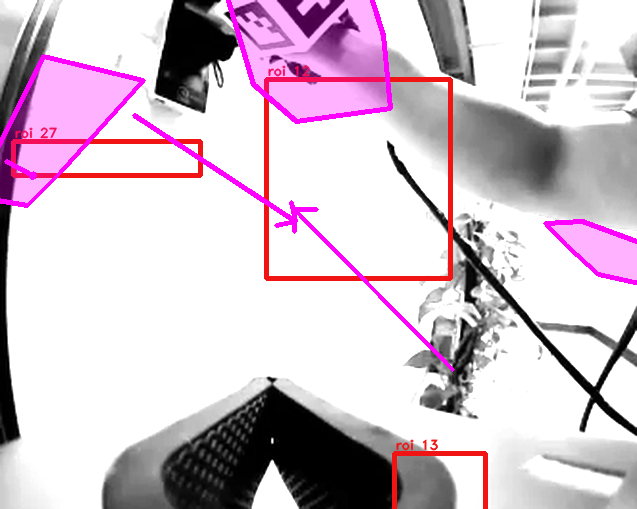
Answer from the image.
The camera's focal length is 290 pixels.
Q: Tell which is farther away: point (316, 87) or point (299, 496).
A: I think point (316, 87).
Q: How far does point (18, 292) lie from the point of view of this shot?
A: Looks like 6.8 inches.
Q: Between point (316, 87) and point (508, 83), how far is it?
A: Straight line: 139.0 inches.
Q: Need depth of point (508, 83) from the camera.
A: Its depth is about 111.0 inches.
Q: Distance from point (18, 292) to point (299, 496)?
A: Estimated: 10.7 inches.
